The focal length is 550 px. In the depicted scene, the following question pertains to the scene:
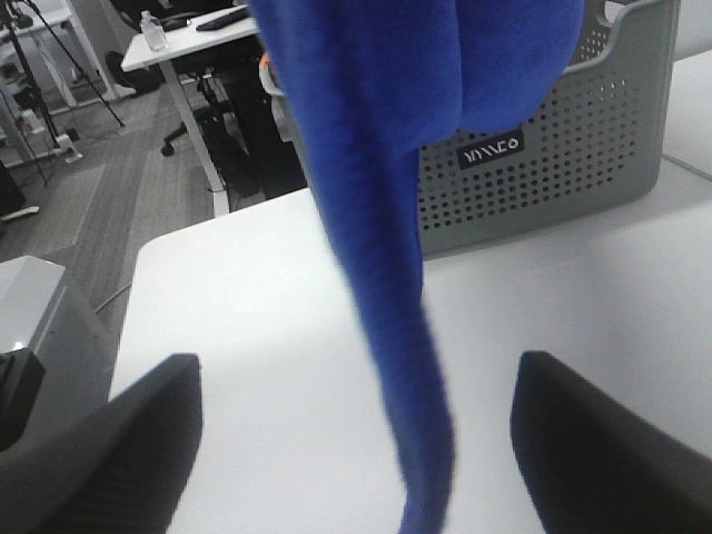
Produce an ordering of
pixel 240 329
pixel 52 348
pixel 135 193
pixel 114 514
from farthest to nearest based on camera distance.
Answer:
pixel 135 193 → pixel 52 348 → pixel 240 329 → pixel 114 514

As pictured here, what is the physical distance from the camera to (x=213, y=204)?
1.70m

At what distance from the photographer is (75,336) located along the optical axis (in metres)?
0.97

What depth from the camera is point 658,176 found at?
0.41 m

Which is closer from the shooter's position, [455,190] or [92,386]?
[455,190]

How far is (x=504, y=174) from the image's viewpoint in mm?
387

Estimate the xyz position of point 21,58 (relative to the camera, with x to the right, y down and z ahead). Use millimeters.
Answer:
(-1297, -736, 2180)

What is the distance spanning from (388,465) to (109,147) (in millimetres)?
2230

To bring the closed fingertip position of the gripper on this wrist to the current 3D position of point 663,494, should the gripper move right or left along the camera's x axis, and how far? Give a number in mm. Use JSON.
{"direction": "right", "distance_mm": 37}

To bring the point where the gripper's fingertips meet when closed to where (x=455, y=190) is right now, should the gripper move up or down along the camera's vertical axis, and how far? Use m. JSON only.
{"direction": "up", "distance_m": 0.072}

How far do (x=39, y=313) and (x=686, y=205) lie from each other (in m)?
0.89

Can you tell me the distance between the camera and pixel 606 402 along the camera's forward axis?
0.310 feet

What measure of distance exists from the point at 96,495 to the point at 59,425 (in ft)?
2.97

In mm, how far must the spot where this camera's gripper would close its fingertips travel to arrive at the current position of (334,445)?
232

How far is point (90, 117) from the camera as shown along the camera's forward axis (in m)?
2.54

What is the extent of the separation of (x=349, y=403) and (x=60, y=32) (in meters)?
2.74

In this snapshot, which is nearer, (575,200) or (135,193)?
(575,200)

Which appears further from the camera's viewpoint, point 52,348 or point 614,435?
point 52,348

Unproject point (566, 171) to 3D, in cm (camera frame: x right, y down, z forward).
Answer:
(14.9, -5.4, 39.6)

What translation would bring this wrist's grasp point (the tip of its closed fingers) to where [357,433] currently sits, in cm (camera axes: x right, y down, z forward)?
(0.1, 8.0, 21.6)

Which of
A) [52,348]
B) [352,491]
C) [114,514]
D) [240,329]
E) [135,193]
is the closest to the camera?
[114,514]

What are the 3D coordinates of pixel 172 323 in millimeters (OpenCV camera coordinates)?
(-150, 62, 457)

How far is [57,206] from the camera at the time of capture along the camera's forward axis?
1.96 meters

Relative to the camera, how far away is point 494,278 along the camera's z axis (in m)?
0.40

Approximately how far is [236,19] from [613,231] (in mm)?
1309

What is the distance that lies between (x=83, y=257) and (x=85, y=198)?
1.229 feet

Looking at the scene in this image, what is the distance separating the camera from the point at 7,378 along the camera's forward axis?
0.39 m
